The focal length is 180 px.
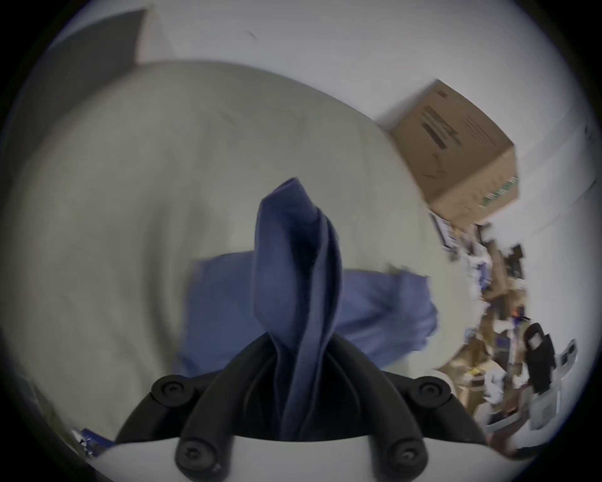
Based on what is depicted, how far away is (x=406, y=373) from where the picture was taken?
28.4 cm

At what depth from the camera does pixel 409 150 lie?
703 millimetres

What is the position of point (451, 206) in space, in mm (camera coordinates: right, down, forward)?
(692, -165, 618)

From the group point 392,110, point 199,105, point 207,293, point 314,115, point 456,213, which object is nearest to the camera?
point 207,293

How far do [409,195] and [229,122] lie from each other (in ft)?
2.23

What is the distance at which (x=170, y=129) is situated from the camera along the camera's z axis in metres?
0.22

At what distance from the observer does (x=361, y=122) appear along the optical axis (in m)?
0.75

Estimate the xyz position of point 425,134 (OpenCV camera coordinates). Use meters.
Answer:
(0.593, -0.514, 0.617)

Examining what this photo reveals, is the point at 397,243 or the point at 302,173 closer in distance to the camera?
the point at 302,173

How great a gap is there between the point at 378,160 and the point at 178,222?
679mm

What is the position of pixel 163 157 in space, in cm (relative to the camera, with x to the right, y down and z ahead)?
(-21.0, -12.9, 19.8)

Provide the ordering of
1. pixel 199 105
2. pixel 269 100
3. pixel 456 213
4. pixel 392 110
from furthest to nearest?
1. pixel 392 110
2. pixel 456 213
3. pixel 269 100
4. pixel 199 105

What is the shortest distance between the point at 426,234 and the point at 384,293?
1.414 feet

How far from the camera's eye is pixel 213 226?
0.679ft

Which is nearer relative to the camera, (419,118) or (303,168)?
(303,168)

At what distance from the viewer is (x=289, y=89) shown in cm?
51.9

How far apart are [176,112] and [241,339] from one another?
415 millimetres

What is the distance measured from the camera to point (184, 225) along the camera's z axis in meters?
0.19

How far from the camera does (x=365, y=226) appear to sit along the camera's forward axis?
36.9cm

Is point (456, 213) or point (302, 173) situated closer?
point (302, 173)

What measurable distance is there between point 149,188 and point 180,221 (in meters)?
0.07

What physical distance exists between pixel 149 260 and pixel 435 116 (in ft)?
3.62

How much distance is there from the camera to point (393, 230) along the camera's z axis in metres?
0.44
